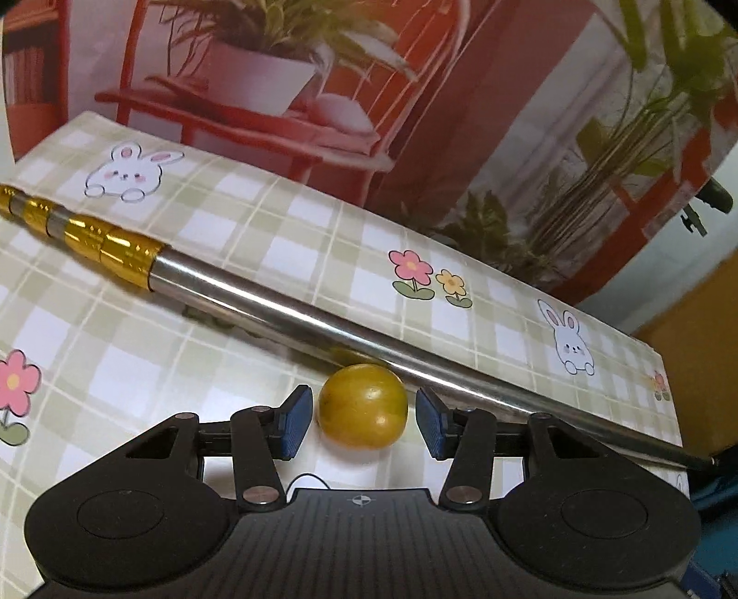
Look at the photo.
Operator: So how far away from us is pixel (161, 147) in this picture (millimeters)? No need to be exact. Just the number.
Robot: 264
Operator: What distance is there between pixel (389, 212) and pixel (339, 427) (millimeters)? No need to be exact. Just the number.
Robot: 423
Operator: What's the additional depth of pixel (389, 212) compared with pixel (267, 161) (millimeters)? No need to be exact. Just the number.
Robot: 80
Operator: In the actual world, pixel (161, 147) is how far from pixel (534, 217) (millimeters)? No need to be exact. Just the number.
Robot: 524
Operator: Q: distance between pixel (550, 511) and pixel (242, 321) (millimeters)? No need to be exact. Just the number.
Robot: 174
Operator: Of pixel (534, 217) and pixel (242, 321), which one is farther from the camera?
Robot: pixel (534, 217)
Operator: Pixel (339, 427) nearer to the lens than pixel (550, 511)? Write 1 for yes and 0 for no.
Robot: 0
